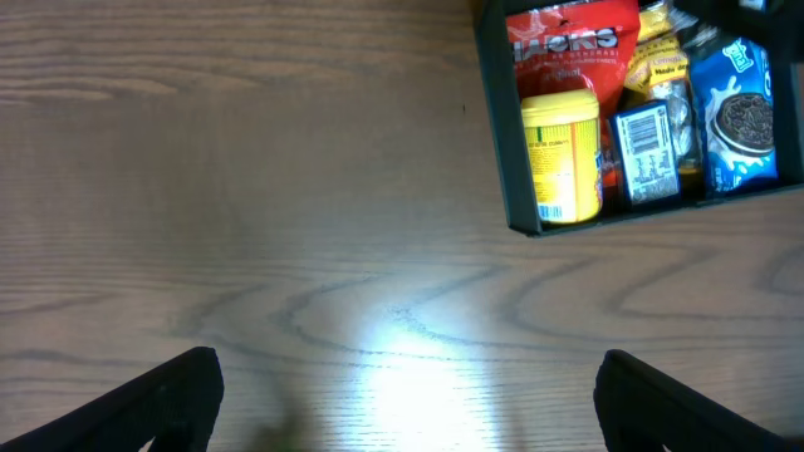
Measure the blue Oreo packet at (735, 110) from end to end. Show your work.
Real span ≈ 9.6 cm
Edge pixels: (726, 47), (746, 184)
Span in pixels = √((746 - 726)² + (184 - 47)²) = 138 px
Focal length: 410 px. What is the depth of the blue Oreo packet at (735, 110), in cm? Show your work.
Depth = focal length · real span / span in pixels = 410 · 9.6 / 138 = 28.5 cm
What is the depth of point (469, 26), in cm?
35.7
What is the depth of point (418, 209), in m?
0.37
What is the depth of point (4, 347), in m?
0.39
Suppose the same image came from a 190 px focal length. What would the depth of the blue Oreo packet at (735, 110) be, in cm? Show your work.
Depth = focal length · real span / span in pixels = 190 · 9.6 / 138 = 13.2 cm
